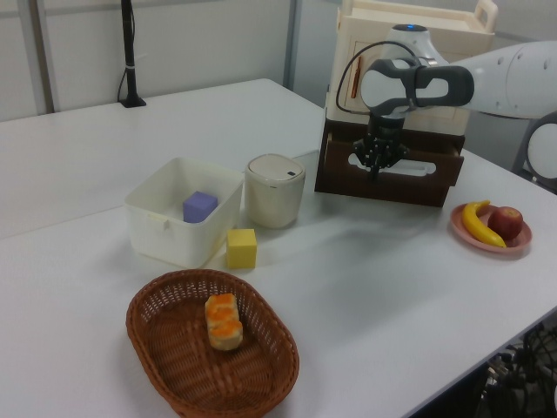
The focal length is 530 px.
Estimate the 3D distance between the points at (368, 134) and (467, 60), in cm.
37.1
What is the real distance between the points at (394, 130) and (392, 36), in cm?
19.9
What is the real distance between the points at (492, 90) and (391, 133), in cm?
36.0
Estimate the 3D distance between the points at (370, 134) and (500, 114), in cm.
38.6
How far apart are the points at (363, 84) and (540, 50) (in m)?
0.321
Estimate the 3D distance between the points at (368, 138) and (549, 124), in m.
0.540
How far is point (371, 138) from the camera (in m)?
1.169
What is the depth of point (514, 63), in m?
0.749
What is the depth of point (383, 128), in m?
1.126
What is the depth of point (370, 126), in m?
1.150
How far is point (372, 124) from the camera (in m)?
1.139
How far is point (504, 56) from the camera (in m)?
0.771
